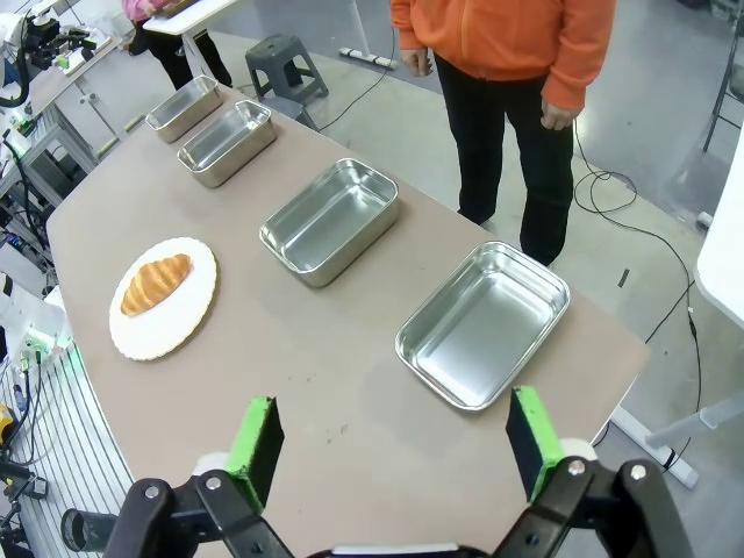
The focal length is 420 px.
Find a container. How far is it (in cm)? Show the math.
Position in the image: (471, 337)
Endpoints: (440, 285), (527, 360)
Span in pixels = sqrt((527 - 440)^2 + (360 - 285)^2) = 115 px
Actual span: about 13.1 cm
Depth = focal length * actual span / span in pixels = 420 * 13.1 / 115 = 47.8 cm
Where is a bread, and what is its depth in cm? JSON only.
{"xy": [156, 279], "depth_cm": 61.0}
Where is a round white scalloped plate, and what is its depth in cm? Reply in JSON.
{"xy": [145, 336], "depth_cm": 59.1}
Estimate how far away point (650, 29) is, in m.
2.027
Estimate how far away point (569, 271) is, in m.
1.428
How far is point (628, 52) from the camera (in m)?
1.955
